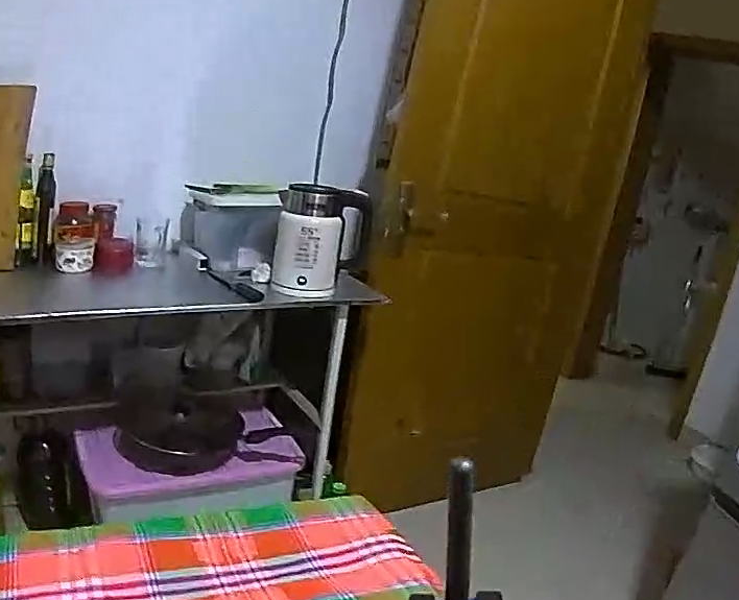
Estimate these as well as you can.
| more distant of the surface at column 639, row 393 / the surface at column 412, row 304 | the surface at column 639, row 393 |
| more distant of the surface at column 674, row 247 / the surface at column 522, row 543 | the surface at column 674, row 247 |
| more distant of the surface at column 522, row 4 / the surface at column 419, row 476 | the surface at column 419, row 476 |
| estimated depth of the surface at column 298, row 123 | 1.74 m |
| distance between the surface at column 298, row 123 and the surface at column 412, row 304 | 0.60 m |
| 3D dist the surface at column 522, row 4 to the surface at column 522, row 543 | 1.57 m |
